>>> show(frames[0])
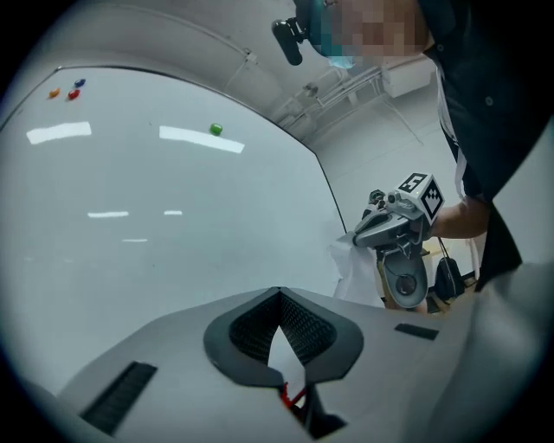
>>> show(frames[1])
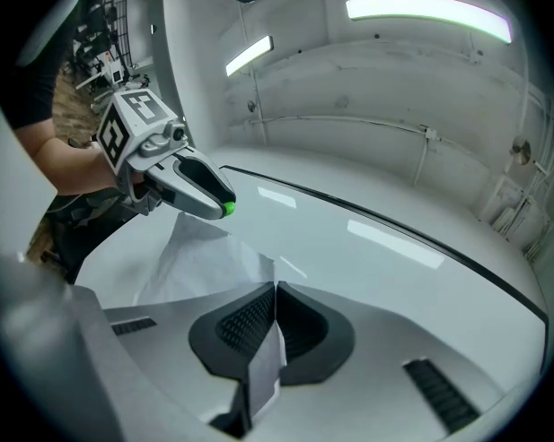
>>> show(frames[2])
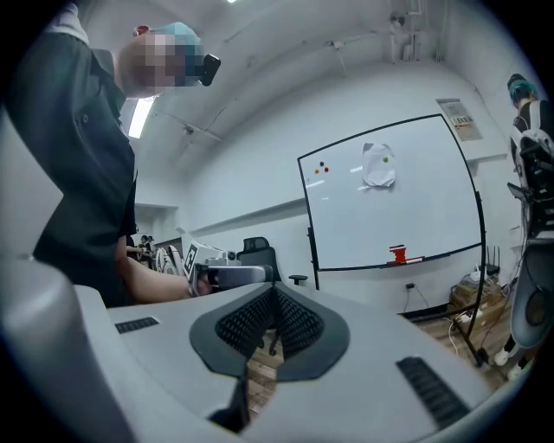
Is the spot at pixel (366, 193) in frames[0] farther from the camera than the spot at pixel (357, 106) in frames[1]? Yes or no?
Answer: Yes
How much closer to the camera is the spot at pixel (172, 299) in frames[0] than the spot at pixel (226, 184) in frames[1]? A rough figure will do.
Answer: 7cm
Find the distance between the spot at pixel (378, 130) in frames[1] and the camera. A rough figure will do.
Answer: 98cm
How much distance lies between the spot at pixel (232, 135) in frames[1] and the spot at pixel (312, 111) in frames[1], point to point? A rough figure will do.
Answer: 243cm
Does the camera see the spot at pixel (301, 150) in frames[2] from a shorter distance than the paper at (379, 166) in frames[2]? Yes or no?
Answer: No
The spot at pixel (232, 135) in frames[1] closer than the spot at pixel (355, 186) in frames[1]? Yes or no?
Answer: No
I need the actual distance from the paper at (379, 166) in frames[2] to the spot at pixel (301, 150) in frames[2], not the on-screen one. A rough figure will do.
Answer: 96cm
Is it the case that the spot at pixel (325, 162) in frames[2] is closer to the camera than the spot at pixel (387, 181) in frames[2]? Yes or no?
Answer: No
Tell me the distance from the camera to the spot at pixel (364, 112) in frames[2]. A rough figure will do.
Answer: 102cm
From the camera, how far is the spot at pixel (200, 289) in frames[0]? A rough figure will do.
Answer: 16cm
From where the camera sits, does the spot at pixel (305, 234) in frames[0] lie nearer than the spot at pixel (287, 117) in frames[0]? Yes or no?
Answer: Yes
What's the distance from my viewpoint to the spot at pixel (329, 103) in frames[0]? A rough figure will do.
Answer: 168cm
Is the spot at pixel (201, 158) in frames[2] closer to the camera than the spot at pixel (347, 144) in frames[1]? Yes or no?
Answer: No
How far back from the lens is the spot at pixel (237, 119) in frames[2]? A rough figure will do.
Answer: 184cm
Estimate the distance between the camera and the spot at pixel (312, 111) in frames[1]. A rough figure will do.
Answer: 145cm
